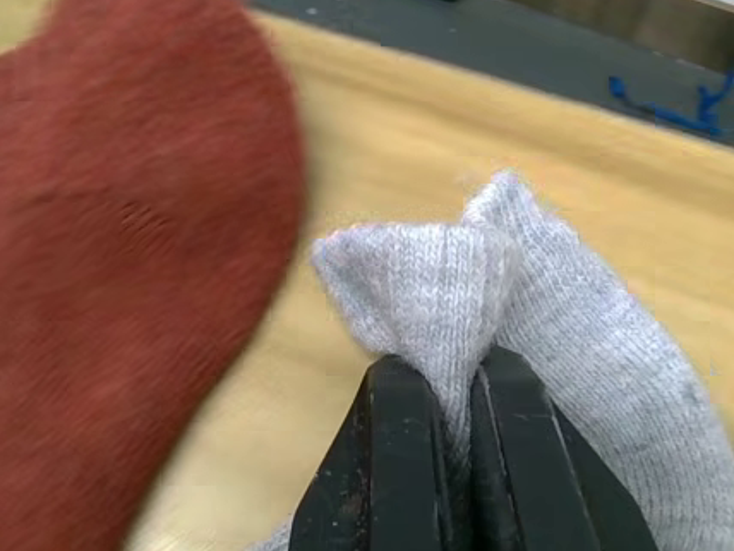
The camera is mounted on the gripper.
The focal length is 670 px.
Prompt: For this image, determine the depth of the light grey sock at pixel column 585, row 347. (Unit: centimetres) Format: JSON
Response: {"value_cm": 9.9}

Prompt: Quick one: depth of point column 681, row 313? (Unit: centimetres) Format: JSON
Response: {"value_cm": 11.0}

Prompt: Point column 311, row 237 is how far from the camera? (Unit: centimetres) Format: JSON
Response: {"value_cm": 11.2}

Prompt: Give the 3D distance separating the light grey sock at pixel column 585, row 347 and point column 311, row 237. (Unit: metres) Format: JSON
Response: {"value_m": 0.047}

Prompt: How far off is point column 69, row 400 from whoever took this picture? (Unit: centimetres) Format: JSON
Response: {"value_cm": 9.6}

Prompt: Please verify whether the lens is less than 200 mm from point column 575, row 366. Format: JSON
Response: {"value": true}

